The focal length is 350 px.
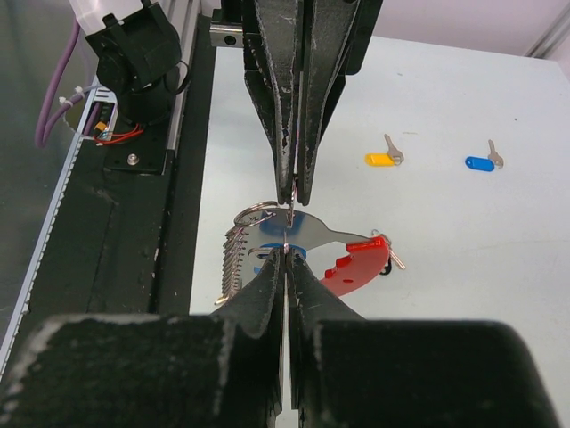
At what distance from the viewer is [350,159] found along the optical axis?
1.663 feet

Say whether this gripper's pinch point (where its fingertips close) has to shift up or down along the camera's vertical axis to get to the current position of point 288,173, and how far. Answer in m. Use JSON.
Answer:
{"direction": "up", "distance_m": 0.035}

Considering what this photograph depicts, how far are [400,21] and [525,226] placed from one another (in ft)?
1.51

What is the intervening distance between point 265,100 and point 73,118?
0.43 meters

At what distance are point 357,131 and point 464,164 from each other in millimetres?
173

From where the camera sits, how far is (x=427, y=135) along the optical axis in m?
0.55

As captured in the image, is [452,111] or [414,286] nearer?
[414,286]

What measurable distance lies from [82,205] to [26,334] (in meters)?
0.15

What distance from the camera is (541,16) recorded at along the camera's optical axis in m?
0.68

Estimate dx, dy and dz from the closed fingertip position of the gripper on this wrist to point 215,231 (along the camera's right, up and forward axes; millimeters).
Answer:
(-88, -1, 273)

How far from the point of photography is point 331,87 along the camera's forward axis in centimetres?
15.3

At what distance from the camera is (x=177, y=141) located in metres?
0.48

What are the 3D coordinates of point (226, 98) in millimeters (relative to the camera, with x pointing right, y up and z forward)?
(-95, 180, 531)

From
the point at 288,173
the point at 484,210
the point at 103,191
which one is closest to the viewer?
the point at 288,173

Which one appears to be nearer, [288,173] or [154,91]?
[288,173]

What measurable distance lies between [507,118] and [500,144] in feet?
0.24

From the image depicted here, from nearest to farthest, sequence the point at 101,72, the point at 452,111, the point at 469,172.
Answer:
the point at 101,72 → the point at 469,172 → the point at 452,111

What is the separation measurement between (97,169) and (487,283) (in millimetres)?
513

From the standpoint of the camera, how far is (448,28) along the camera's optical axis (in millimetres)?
701

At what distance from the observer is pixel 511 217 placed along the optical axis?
499 millimetres

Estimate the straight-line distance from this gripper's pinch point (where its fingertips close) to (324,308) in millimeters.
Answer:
66

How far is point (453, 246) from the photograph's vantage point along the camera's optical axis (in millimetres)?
460

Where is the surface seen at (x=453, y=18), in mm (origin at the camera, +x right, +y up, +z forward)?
(327, 392, 683)

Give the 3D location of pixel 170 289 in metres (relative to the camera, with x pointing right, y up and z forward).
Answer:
(-0.130, -0.080, 0.382)

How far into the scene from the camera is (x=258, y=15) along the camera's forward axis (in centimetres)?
13.0

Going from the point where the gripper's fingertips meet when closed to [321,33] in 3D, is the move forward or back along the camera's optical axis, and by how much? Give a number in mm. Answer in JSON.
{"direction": "back", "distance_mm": 18}

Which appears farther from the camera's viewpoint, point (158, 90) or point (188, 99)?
point (188, 99)
